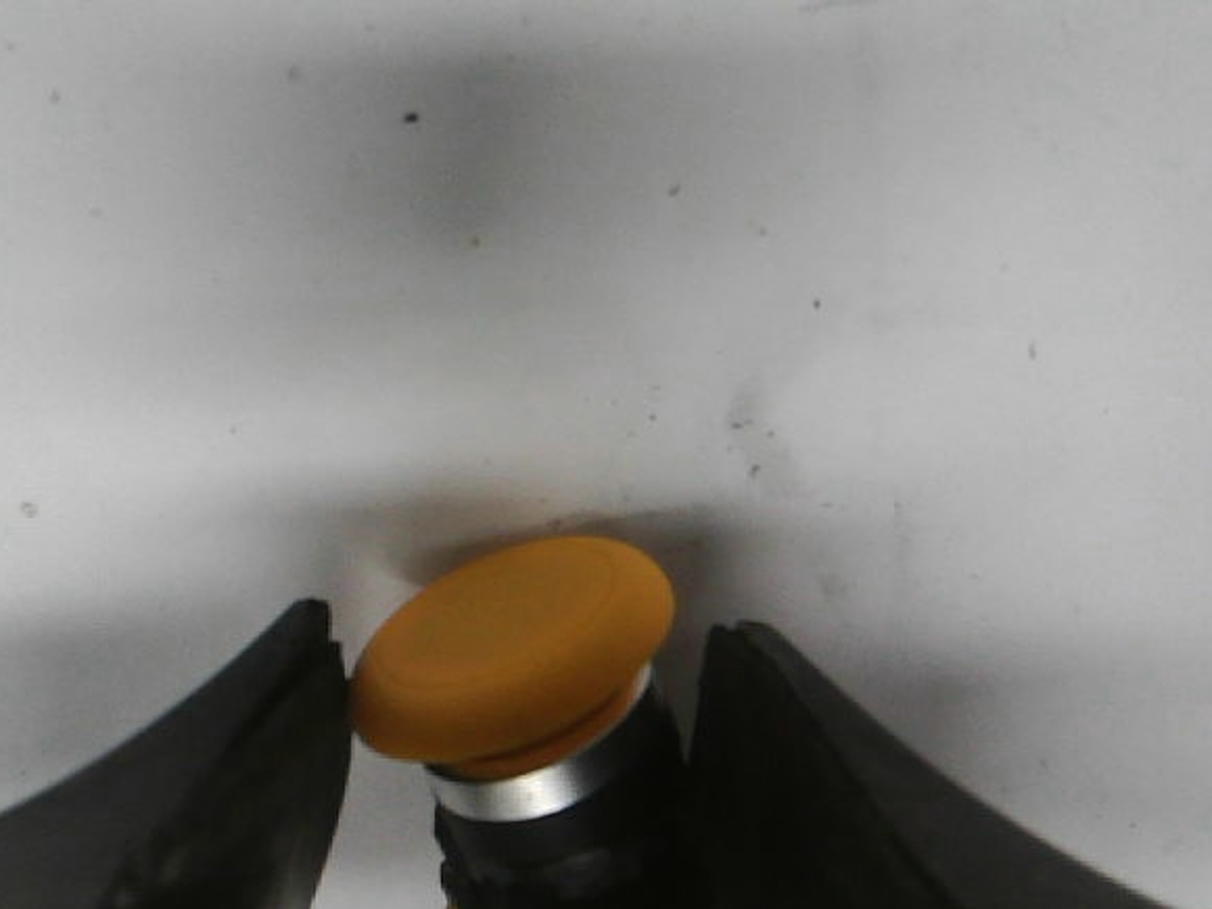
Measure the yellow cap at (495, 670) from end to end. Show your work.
Physical span ≈ 3.9 cm
Endpoints: (364, 736), (670, 583)
Span in the image = √((670 - 364)² + (736 - 583)²) = 342 px
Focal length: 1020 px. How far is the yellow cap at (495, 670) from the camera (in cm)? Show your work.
Distance from the camera = focal length · physical span / span in the image = 1020 · 3.9 / 342 = 11.6 cm
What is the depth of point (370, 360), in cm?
12.6
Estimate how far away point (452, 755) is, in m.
0.108
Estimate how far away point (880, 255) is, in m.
0.131
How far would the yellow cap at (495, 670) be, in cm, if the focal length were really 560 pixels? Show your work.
Distance from the camera = focal length · physical span / span in the image = 560 · 3.9 / 342 = 6.4 cm
